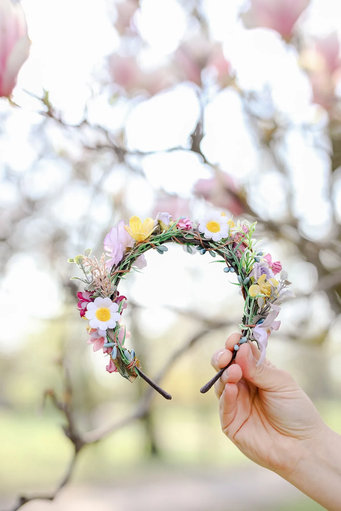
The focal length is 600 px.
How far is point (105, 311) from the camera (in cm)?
56.2
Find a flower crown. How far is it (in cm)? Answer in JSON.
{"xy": [193, 242], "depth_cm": 59.9}
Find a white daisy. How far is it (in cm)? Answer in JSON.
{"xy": [102, 314], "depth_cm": 56.0}
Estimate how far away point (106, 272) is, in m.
0.57
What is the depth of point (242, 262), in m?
0.59
